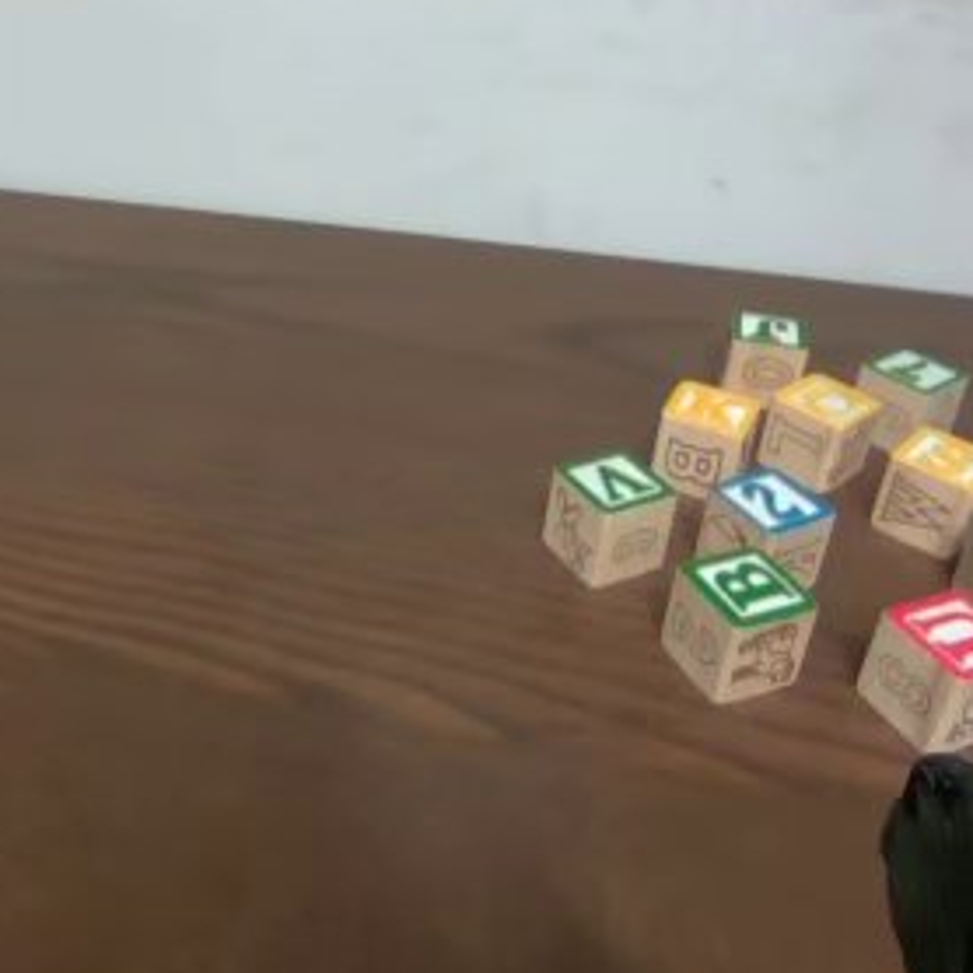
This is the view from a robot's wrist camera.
(1) To set a cup down as far from the cube @ <743, 610> as possible, which side of the image should it go on, right or left?
Solution: left
(2) Seen through the back of a slide of this image, which side holds the cube @ <743, 610>, left or right?
Solution: left
